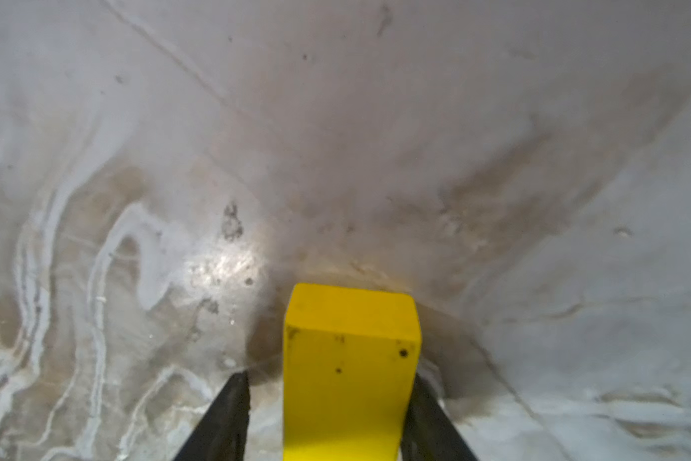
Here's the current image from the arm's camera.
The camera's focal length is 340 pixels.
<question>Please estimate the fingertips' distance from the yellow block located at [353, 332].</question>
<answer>0.034 m</answer>
